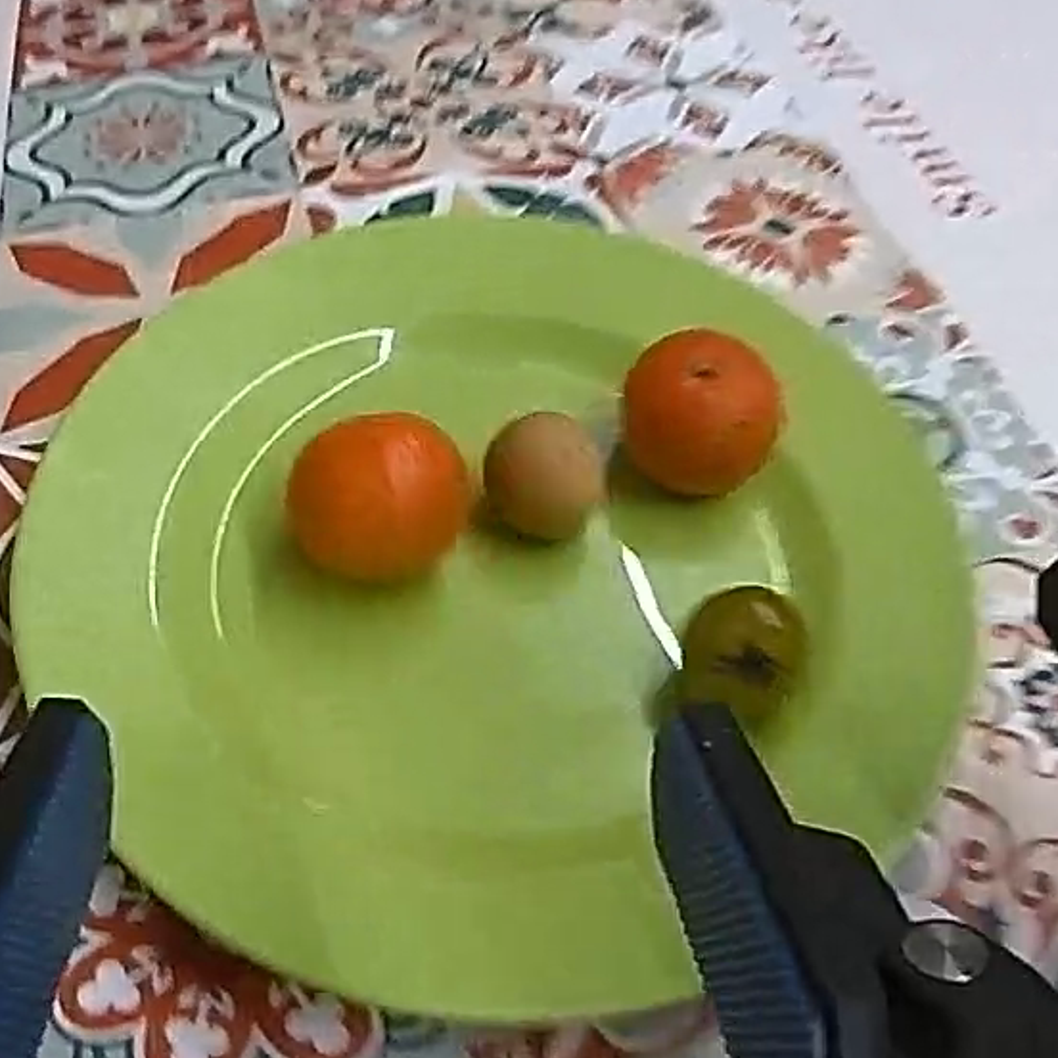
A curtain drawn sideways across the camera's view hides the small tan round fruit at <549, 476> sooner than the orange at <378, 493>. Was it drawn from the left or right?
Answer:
right
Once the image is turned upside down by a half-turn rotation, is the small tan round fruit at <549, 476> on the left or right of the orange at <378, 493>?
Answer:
left
